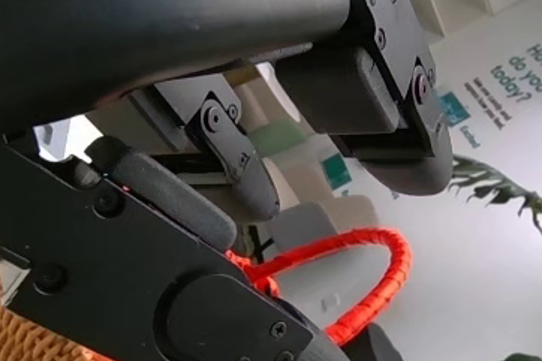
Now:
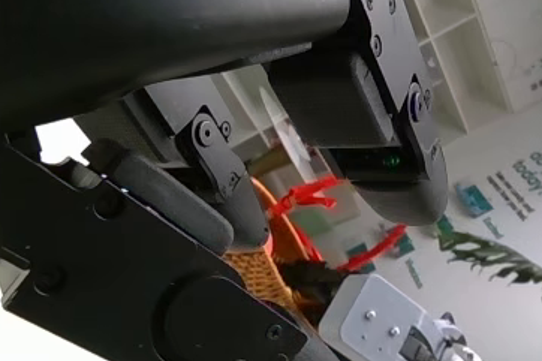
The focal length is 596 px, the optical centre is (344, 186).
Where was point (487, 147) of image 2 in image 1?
[465, 51]
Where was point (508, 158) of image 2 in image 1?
[486, 63]
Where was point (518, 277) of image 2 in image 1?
[496, 197]
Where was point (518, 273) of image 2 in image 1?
[496, 192]
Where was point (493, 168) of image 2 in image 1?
[471, 74]
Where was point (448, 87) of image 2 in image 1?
out of view
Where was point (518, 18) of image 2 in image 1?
out of view
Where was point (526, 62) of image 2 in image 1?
out of view
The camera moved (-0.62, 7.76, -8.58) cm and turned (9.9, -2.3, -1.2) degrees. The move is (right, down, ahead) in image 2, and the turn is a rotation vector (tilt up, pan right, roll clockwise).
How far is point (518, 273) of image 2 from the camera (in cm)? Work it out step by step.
In image 1: (496, 192)
Lens distortion: small
Without the rotation = (496, 192) rotated by (-9.9, 2.3, 1.2) degrees = (523, 300)
Disparity in y = 300 - 273 = 27 px
Pixels from centre = 300 - 186 = 114 px
Depth = (focal length · move down - pixels from centre · move ahead) / disparity = (596 · 7.76 - 114 · (-8.58)) / 27 = (4624.96 - (-978.12)) / 27 = 5603.08 / 27 = 207.5 cm
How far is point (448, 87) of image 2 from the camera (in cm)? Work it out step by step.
In image 1: out of view, so can't triangulate
Depth by eye ≈ 423.7 cm
